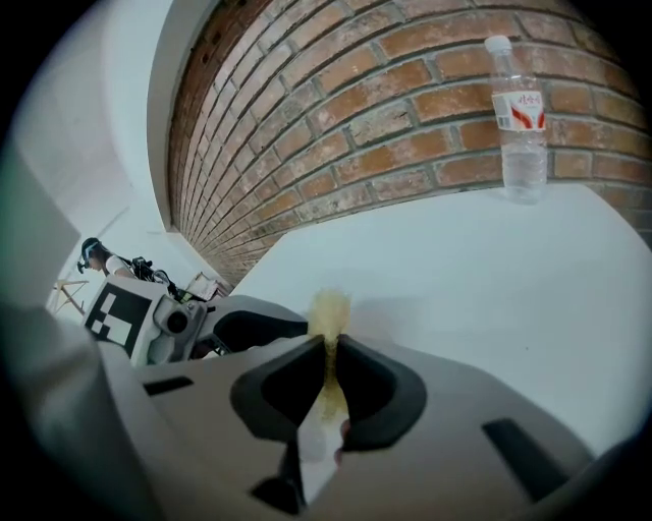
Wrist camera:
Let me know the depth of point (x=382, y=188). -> 29.4 centimeters.
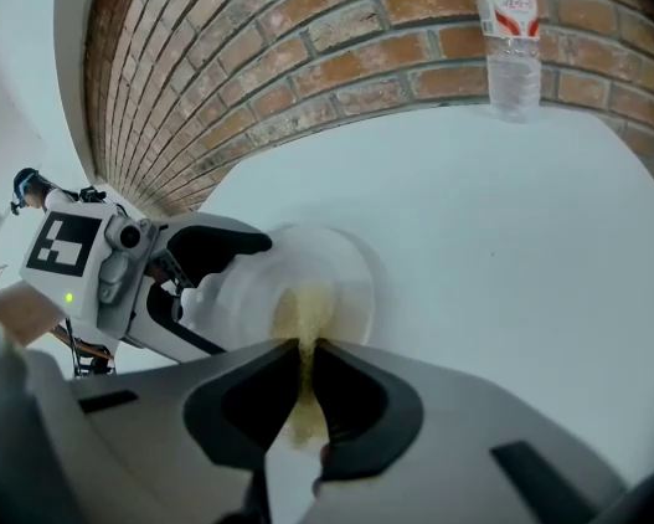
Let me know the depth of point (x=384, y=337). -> 11.4 centimeters.
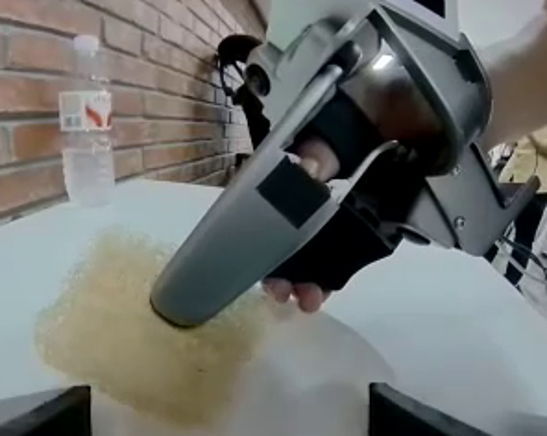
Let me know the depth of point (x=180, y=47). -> 63.4 centimeters.
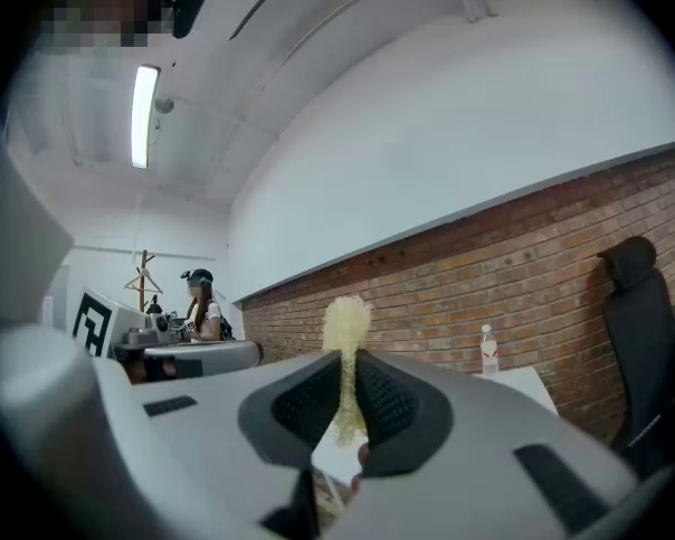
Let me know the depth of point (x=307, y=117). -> 129.8 centimeters.
